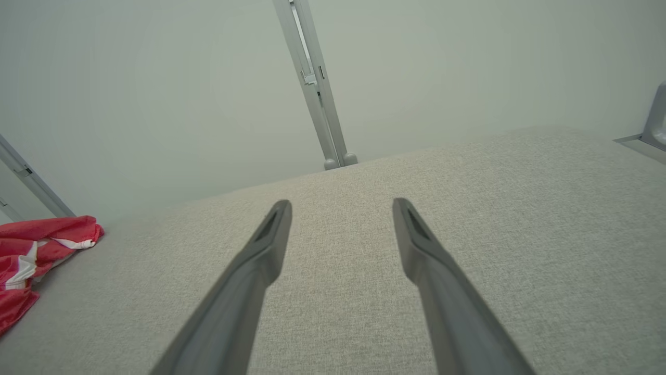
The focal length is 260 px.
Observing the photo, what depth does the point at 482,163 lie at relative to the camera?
0.34 meters

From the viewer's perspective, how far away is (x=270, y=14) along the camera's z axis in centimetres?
60.0

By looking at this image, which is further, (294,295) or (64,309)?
(64,309)

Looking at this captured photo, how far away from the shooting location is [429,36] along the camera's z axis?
621 millimetres

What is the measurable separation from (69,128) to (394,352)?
101.4 cm

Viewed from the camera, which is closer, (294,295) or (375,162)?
(294,295)

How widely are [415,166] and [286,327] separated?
0.27 metres

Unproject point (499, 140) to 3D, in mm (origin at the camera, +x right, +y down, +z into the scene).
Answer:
(254, -70, 384)

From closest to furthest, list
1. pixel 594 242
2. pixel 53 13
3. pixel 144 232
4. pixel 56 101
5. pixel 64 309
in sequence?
pixel 594 242 < pixel 64 309 < pixel 144 232 < pixel 53 13 < pixel 56 101

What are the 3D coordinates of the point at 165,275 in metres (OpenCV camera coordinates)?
(-0.206, 0.111, 0.312)

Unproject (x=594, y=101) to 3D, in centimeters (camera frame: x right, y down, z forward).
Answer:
(74.8, -24.0, 69.3)

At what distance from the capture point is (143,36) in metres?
0.61

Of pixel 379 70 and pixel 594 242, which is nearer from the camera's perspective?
pixel 594 242

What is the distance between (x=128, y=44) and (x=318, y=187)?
647 millimetres

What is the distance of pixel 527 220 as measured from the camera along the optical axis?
24.2 centimetres

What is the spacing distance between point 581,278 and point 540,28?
2.317ft

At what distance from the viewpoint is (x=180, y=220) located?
0.43m

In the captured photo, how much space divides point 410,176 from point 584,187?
7.30 inches

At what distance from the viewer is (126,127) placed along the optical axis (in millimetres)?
724

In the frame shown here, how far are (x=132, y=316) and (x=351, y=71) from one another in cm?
64.6

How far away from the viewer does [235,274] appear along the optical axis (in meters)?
0.07

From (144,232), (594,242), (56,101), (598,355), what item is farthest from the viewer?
(56,101)

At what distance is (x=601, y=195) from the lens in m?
0.25
